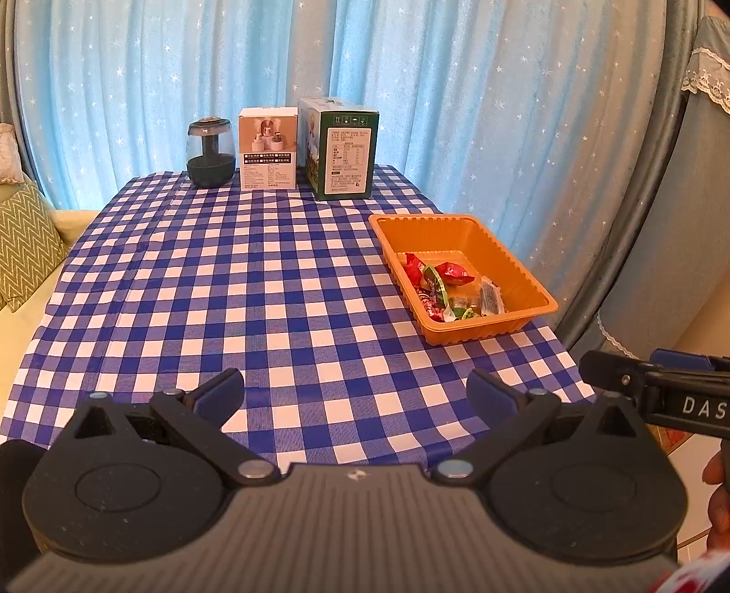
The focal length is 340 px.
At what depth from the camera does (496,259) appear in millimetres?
539

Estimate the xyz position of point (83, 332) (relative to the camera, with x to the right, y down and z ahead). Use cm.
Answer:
(-39.3, 6.4, 37.2)

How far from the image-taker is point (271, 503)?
0.05 metres

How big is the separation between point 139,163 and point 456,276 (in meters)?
1.16

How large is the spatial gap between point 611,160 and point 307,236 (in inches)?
43.99

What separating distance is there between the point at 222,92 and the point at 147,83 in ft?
0.99

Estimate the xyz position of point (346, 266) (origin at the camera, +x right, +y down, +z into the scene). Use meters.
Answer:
(-0.016, -0.037, 0.560)

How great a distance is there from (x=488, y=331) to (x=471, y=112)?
2.565 feet

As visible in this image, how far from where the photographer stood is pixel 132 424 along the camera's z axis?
0.07 meters

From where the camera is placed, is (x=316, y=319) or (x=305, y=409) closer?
(x=305, y=409)

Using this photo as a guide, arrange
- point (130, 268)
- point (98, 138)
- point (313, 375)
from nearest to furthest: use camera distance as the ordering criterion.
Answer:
point (313, 375) → point (130, 268) → point (98, 138)

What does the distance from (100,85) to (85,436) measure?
1.35 m

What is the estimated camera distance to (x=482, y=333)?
43.6 cm

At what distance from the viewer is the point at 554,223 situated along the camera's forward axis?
1.17 metres

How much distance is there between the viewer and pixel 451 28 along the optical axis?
0.77 meters

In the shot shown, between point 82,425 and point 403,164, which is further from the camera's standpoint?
point 403,164

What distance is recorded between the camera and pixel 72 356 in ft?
1.11

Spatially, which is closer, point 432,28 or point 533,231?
point 432,28

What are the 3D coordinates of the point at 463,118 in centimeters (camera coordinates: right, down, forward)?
(33.4, -52.4, 92.1)

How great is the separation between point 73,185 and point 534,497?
166.5cm

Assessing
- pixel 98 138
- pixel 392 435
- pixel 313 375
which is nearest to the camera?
pixel 392 435

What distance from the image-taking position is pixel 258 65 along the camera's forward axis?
2.836 feet

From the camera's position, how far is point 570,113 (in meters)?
0.88
